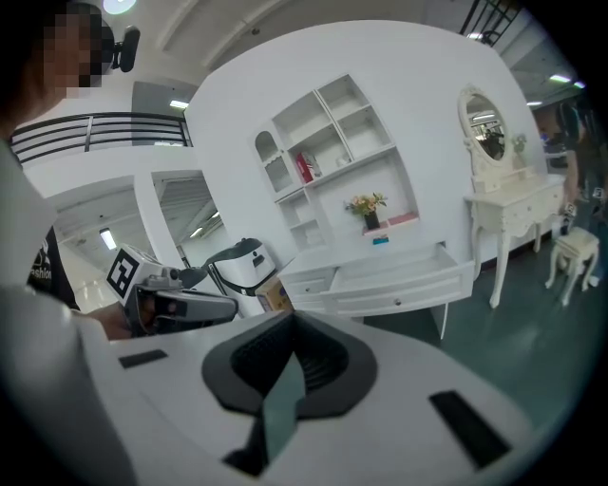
point (370, 169) observed depth ... 1.01 m
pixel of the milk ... Not visible
camera depth of point (288, 132) ... 1.14 m
pixel of the wide drawer ... (399, 276)
